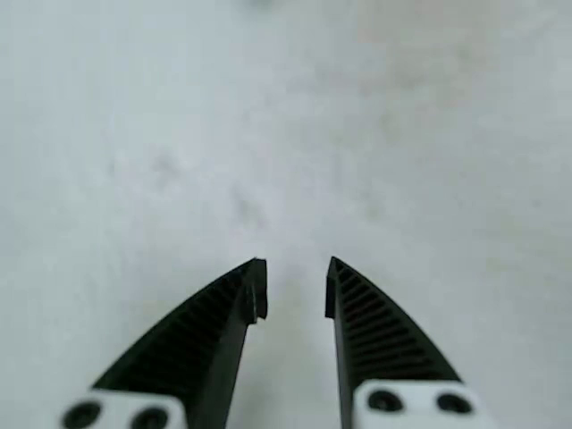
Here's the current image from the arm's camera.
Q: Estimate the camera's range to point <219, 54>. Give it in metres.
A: 0.21
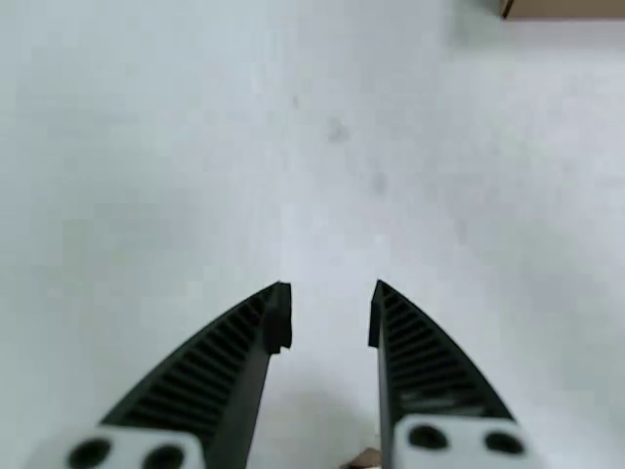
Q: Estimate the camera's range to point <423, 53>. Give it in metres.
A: 0.29
